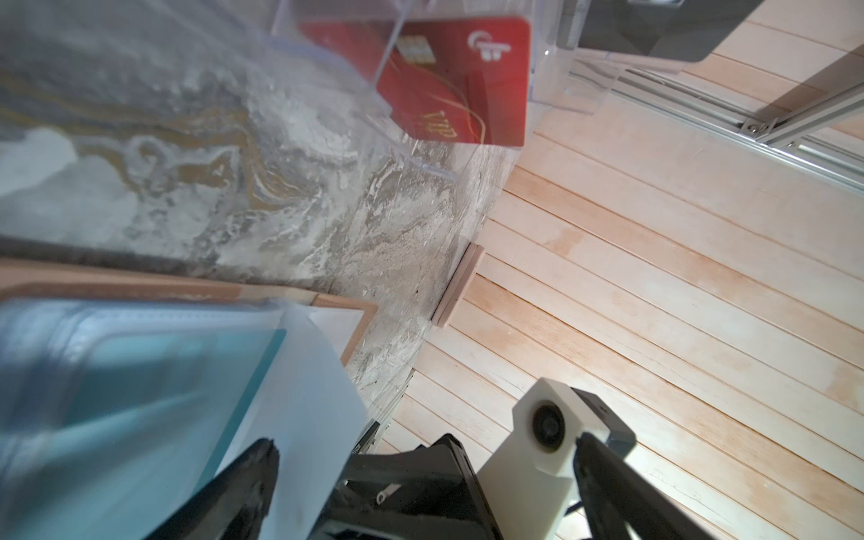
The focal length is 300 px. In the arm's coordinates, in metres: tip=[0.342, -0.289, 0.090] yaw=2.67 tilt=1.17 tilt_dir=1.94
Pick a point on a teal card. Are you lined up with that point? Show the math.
Teal card: pixel (163, 374)
Going straight down, the gripper lands at: (256, 342)
Gap right in the image ~ -0.017 m
Gap up in the image ~ 0.024 m (as if seen from straight overhead; perspective puts the point's pixel below the landing spot)
Image right, in the arm's axes = (cos(yaw), sin(yaw)) = (cos(2.67), sin(2.67)) = (-0.891, 0.454)
Image up, in the arm's axes = (-sin(yaw), cos(yaw)) = (-0.454, -0.891)
Move = gap right * image right + gap up * image up = -0.017 * (-0.891, 0.454) + 0.024 * (-0.454, -0.891) = (0.004, -0.029) m
Goal = tip + move = (0.342, -0.289) + (0.004, -0.029) = (0.346, -0.318) m
Distance to move = sqrt(0.004**2 + (-0.029)**2) = 0.029 m
Lined up (within 0.02 m)? 0.029 >= 0.02, so no
